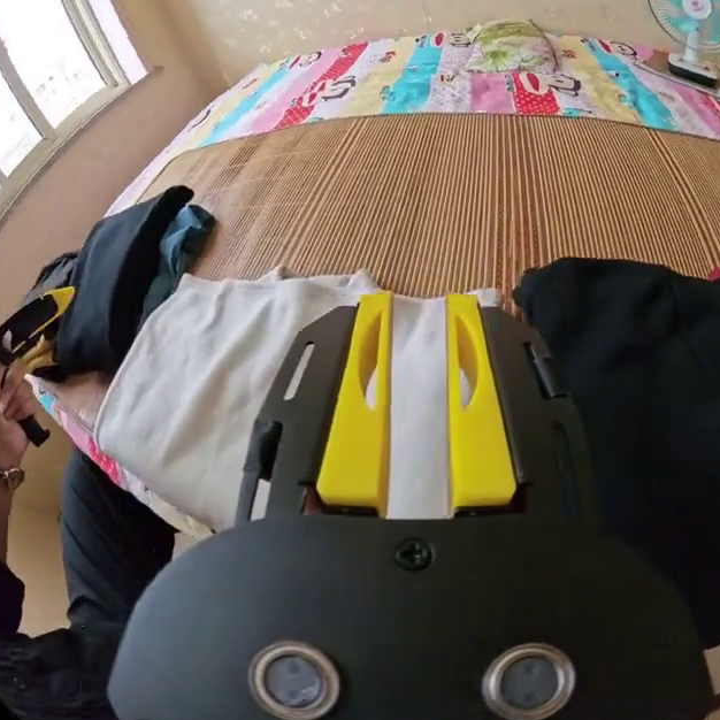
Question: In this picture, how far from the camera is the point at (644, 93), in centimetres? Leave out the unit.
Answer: 51.2

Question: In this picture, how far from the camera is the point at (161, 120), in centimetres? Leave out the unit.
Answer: 149.7

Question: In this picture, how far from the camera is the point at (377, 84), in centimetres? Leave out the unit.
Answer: 85.6

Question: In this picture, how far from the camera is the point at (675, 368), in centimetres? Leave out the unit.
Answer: 20.0

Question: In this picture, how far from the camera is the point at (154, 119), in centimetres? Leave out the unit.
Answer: 145.8

